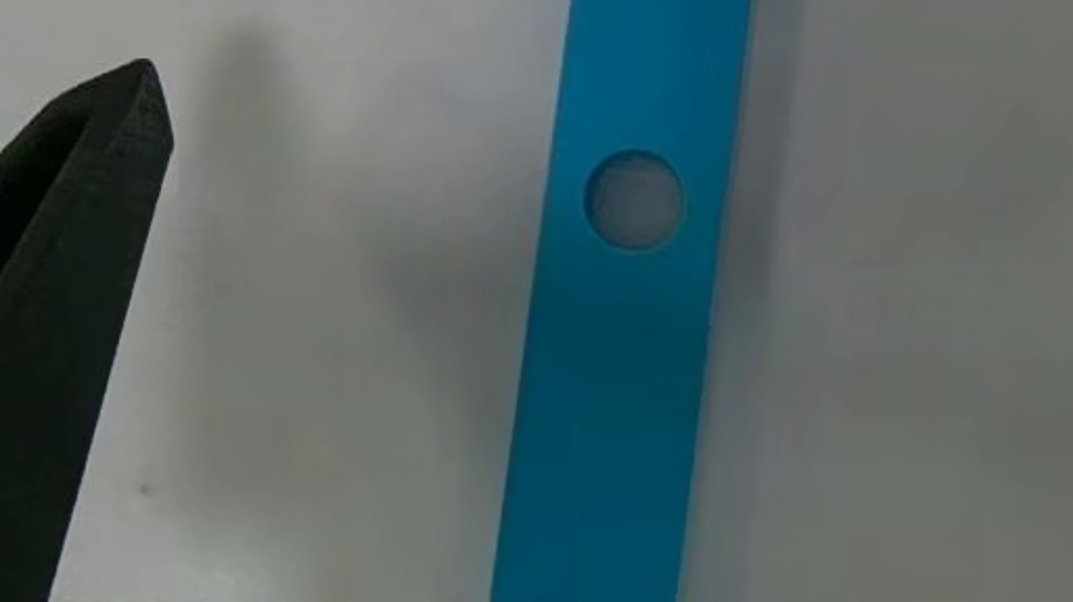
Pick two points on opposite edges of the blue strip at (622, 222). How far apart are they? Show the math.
Real size ≈ 1.8 cm
Edge pixels: (543, 212), (721, 236)
Size in pixels = √((721 − 543)² + (236 − 212)²) = 180 px
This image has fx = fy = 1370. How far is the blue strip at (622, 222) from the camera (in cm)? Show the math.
Distance from the camera = focal length × real size ÷ size in pixels = 1370 × 1.8 ÷ 180 = 13.7 cm
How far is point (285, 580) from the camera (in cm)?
14.0
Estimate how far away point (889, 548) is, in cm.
13.8
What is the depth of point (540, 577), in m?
0.131
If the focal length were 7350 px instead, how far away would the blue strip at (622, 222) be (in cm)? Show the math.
Distance from the camera = focal length × real size ÷ size in pixels = 7350 × 1.8 ÷ 180 = 73.5 cm
